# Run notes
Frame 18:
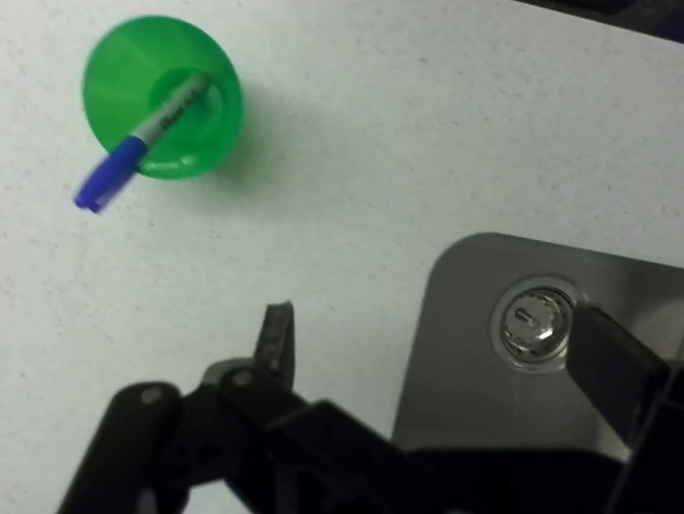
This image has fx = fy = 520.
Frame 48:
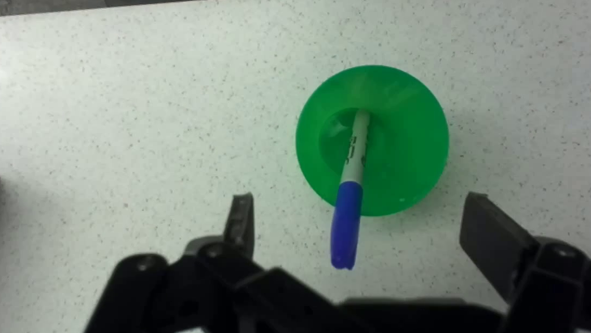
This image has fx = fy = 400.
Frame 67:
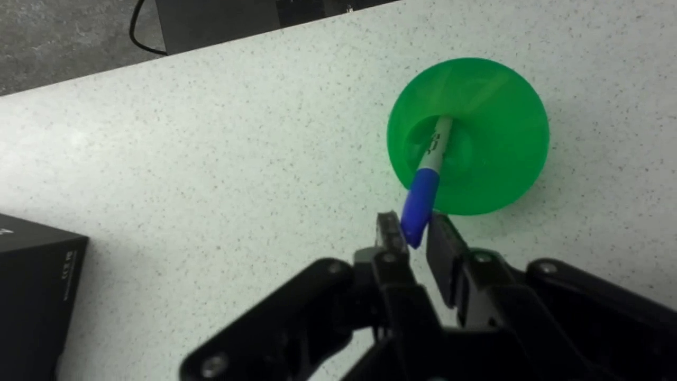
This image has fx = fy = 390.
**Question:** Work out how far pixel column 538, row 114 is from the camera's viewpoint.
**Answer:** roughly 0.187 m

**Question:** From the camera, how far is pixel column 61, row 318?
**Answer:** roughly 0.284 m

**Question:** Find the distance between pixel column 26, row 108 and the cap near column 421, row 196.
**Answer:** roughly 0.305 m

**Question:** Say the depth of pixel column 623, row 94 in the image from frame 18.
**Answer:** roughly 0.370 m

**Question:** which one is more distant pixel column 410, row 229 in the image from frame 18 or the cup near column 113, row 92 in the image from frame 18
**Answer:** pixel column 410, row 229 in the image from frame 18

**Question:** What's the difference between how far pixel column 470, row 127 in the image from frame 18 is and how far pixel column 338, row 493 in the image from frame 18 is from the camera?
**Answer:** roughly 0.280 m

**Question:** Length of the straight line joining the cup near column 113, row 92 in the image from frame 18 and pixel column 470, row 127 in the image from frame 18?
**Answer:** roughly 0.227 m

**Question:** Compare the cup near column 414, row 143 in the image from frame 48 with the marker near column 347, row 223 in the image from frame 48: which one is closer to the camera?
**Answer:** the marker

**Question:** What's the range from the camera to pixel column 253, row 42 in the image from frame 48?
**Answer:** roughly 0.282 m

